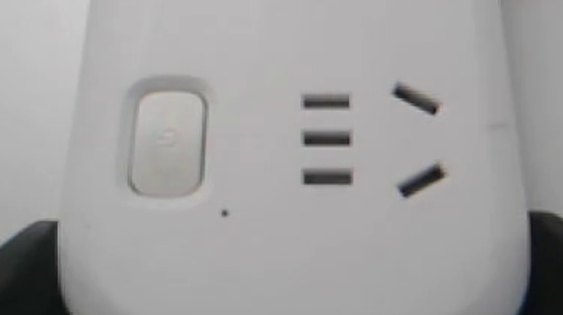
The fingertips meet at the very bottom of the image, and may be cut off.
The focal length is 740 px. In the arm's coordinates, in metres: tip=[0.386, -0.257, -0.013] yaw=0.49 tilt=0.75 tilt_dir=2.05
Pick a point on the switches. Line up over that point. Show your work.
Switches: pixel (169, 138)
Spot straight below the gripper: (294, 313)
Gap right in the picture ~ -0.019 m
Gap up in the picture ~ 0.020 m
Picture right, in the arm's axes = (cos(yaw), sin(yaw)) = (cos(0.49), sin(0.49)) = (0.882, 0.471)
Picture up, in the arm's axes = (-sin(yaw), cos(yaw)) = (-0.471, 0.882)
Move = gap right * picture right + gap up * picture up = -0.019 * (0.882, 0.471) + 0.020 * (-0.471, 0.882) = (-0.026, 0.009) m
Goal = tip + move = (0.386, -0.257) + (-0.026, 0.009) = (0.360, -0.248) m
Distance to move = sqrt((-0.026)**2 + 0.009**2) = 0.028 m
Lined up already (within 0.02 m)? 0.028 >= 0.02, so no
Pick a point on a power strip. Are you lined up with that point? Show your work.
Power strip: pixel (289, 77)
Spot straight below the gripper: (294, 313)
Gap right in the picture ~ -0.001 m
Gap up in the picture ~ 0.030 m
Picture right, in the arm's axes = (cos(yaw), sin(yaw)) = (cos(0.49), sin(0.49)) = (0.882, 0.471)
Picture up, in the arm's axes = (-sin(yaw), cos(yaw)) = (-0.471, 0.882)
Move = gap right * picture right + gap up * picture up = -0.001 * (0.882, 0.471) + 0.030 * (-0.471, 0.882) = (-0.015, 0.026) m
Goal = tip + move = (0.386, -0.257) + (-0.015, 0.026) = (0.371, -0.231) m
Distance to move = sqrt((-0.015)**2 + 0.026**2) = 0.030 m
Lined up (within 0.02 m)? 0.030 >= 0.02, so no
